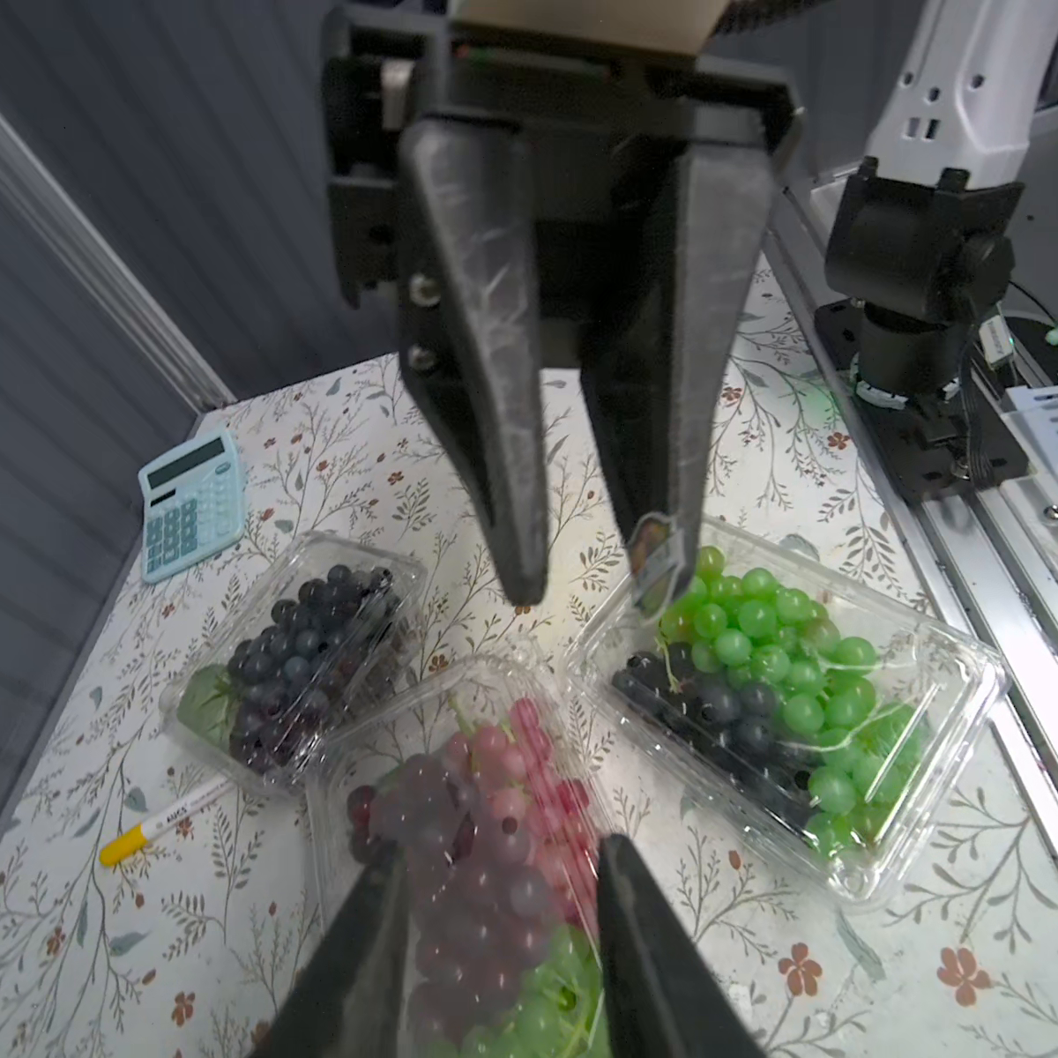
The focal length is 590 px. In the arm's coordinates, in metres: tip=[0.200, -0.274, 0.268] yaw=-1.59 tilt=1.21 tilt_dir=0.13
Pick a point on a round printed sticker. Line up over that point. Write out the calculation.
Round printed sticker: pixel (654, 561)
Going straight down, the gripper lands at: (702, 1002)
Gap right in the picture ≈ 0.033 m (as if seen from straight overhead; perspective puts the point's pixel left of the landing spot)
Gap up in the picture ≈ 0.045 m
Picture right, in the arm's axes = (cos(yaw), sin(yaw)) = (cos(-1.59), sin(-1.59)) = (-0.019, -1.000)
Picture up, in the arm's axes = (-sin(yaw), cos(yaw)) = (1.000, -0.019)
Move = gap right · picture right + gap up · picture up = 0.033 · (-0.019, -1.000) + 0.045 · (1.000, -0.019) = (0.044, -0.034) m
New position = tip + move = (0.200, -0.274) + (0.044, -0.034) = (0.244, -0.308) m
Distance to move = √(0.044² + (-0.034)²) = 0.056 m
Lined up before the move (within 0.02 m)? 0.056 ≥ 0.02, so no
